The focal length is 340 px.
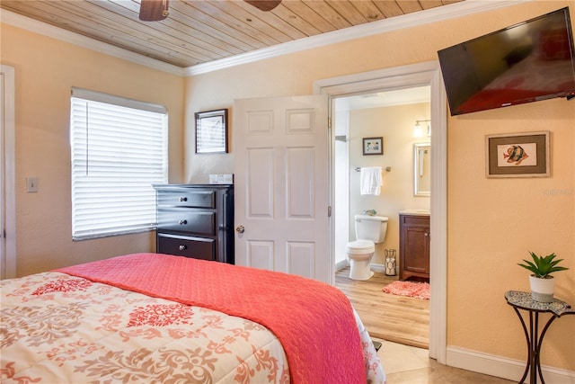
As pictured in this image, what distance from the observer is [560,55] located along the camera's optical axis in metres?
1.79

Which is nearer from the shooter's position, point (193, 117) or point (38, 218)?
point (38, 218)

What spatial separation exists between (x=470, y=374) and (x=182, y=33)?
127 inches

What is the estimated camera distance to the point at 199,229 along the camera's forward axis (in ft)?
9.78

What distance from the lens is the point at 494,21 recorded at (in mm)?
2188

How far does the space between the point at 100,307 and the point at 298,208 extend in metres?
1.75

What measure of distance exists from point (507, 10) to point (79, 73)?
10.3 feet

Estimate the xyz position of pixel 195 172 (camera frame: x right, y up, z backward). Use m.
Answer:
(-0.97, 0.21, -3.61)

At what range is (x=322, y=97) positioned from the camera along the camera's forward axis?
2.74 meters

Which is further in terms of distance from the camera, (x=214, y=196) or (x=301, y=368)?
(x=214, y=196)

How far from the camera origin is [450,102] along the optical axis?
224 cm

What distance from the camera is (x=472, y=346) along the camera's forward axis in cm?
230

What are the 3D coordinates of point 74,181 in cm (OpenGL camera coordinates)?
(-173, 9, -279)

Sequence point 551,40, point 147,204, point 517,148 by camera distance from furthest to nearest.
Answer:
point 147,204, point 517,148, point 551,40

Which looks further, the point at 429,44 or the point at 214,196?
the point at 214,196

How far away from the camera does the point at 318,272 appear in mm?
2785

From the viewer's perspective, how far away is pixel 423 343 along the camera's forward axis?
8.73 feet

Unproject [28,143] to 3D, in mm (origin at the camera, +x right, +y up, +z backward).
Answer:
(-1888, 353, -2506)

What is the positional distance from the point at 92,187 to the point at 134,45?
4.18ft

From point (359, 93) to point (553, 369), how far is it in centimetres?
220

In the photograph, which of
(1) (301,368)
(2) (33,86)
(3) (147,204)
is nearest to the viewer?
(1) (301,368)

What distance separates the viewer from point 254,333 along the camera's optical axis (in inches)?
43.1

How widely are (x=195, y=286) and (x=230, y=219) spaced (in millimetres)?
1440
